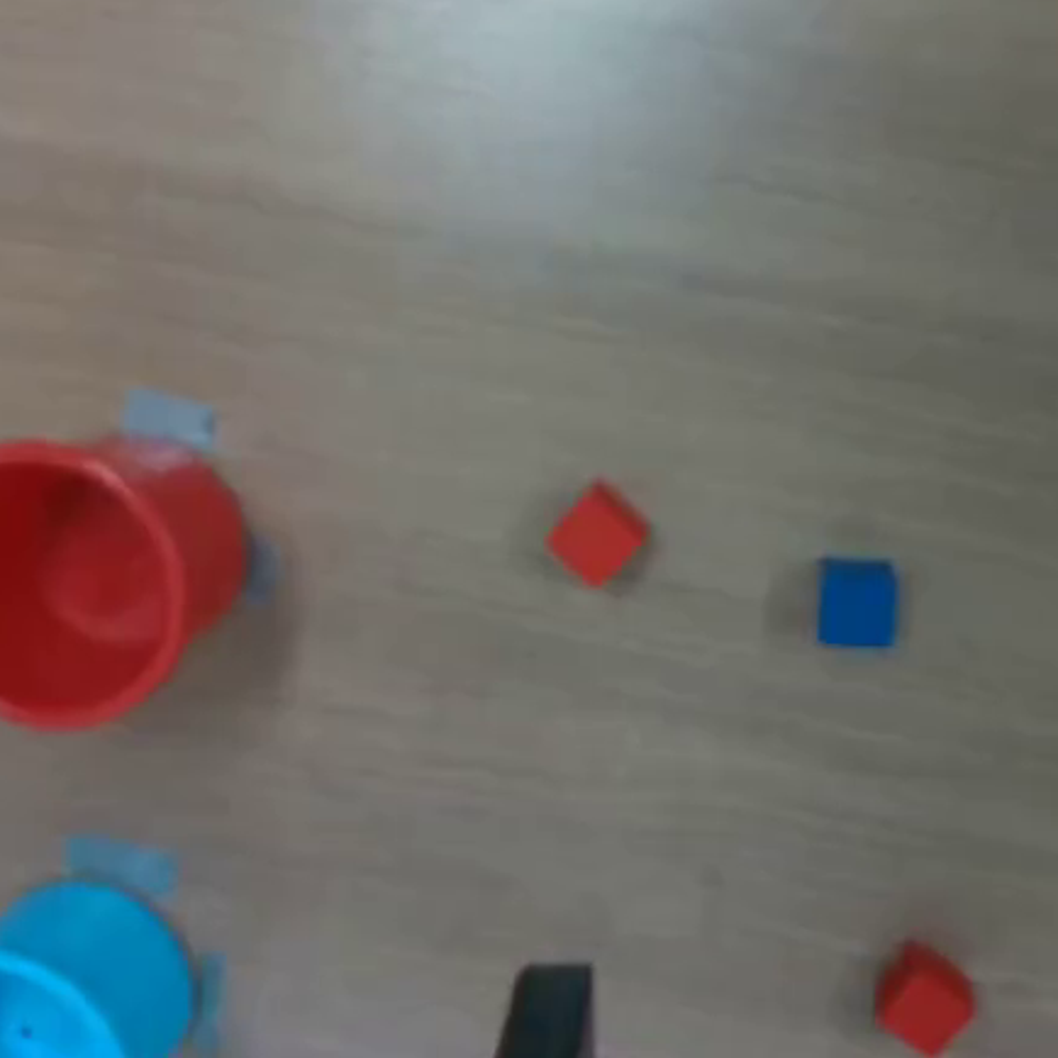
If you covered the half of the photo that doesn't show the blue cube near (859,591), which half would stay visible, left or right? Right.
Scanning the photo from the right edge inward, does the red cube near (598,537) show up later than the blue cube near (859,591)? Yes.
